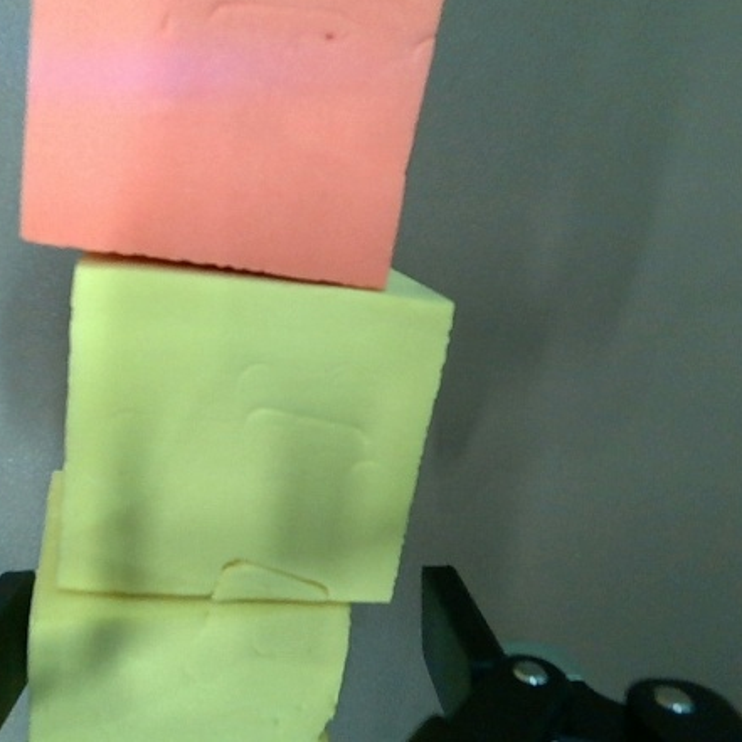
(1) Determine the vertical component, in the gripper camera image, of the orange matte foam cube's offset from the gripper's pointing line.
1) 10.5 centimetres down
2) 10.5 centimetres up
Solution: 2
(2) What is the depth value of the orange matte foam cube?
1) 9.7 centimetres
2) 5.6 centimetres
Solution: 1
